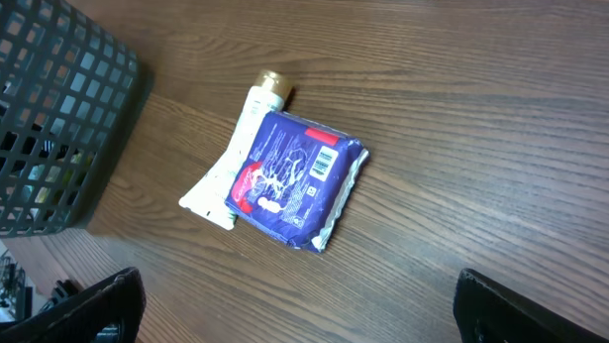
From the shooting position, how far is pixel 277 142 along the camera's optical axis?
14.07 inches

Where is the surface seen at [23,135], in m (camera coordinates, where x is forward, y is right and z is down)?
(0.434, -0.392, -0.051)

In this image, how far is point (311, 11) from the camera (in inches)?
17.88

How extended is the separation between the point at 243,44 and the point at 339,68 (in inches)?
7.10

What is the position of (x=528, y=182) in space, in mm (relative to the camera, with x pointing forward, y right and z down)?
(297, 205, 10)

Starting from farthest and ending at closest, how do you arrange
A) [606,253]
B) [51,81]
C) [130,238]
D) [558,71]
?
[130,238], [51,81], [558,71], [606,253]

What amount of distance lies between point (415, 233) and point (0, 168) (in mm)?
563

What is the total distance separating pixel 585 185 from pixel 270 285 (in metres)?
0.33

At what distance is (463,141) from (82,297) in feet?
1.11

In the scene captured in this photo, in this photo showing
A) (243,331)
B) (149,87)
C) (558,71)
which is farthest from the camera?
(149,87)

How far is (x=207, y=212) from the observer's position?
0.42 metres

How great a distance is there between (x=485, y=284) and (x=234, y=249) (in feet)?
1.24

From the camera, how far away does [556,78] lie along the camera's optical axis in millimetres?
305

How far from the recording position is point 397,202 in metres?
0.34

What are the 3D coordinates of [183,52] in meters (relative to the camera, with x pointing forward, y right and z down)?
(0.565, -0.216, -0.214)

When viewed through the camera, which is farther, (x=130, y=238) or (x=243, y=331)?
(x=130, y=238)

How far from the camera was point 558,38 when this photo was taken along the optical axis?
0.31 metres

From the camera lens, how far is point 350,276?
35.0cm

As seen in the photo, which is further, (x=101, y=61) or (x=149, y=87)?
(x=149, y=87)

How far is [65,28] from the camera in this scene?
429 mm

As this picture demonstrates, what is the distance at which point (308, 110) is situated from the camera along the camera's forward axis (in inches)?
16.53

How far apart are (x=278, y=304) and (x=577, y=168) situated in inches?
12.91

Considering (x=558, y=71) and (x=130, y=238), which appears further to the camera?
(x=130, y=238)
